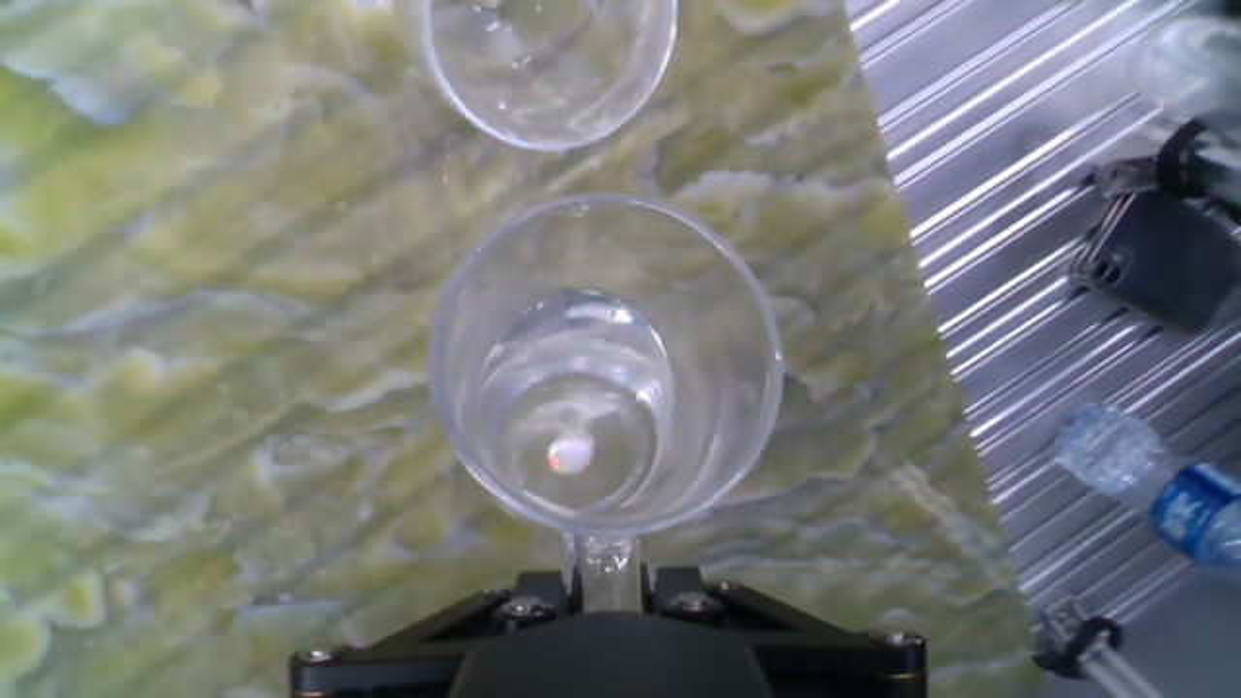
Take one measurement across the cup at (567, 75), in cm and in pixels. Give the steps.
Physical size ≈ 7.3 cm
Opposite edges: (431, 75), (662, 75)
Apparent size = 662 - 431 = 231 px
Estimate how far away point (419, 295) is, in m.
0.437
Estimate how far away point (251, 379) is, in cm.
42.7
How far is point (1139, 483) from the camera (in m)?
0.613
